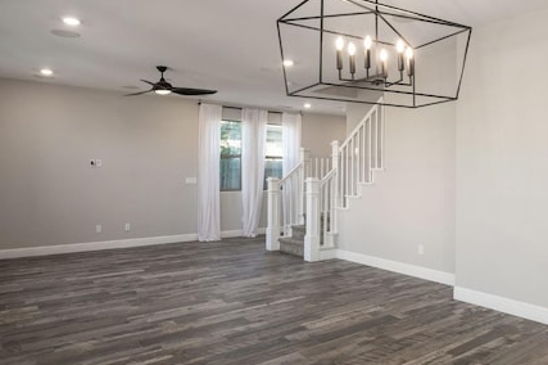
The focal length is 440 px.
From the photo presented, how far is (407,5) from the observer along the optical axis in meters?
3.98

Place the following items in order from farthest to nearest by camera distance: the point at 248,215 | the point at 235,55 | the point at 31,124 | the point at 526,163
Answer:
1. the point at 248,215
2. the point at 31,124
3. the point at 235,55
4. the point at 526,163

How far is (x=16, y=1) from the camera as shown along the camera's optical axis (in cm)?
424

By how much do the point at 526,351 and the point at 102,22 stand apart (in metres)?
5.00

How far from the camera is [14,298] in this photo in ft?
17.4

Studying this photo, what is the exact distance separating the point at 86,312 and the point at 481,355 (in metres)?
3.76

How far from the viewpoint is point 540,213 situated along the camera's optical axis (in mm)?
3964

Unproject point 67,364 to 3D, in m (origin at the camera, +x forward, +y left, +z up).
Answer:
(3.49, 1.50, -1.33)

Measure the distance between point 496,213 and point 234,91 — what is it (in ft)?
17.5

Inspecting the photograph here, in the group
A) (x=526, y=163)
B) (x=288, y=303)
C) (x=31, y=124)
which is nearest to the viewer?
(x=526, y=163)

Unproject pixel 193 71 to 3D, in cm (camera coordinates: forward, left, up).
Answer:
(682, 121, 170)

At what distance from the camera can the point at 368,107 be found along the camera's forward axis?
7.87m

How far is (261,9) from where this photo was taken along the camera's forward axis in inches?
165

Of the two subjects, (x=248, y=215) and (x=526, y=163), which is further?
(x=248, y=215)

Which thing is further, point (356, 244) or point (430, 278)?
point (356, 244)

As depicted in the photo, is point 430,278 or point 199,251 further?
point 199,251

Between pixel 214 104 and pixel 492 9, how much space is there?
20.7 ft

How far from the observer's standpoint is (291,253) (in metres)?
7.55

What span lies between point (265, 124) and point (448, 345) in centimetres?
706

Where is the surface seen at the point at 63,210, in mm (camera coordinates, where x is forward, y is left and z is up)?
(8109, 3610, -464)

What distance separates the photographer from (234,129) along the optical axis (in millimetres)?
9796

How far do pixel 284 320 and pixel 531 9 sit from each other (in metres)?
3.80

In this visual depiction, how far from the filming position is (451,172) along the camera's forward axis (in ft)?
17.3
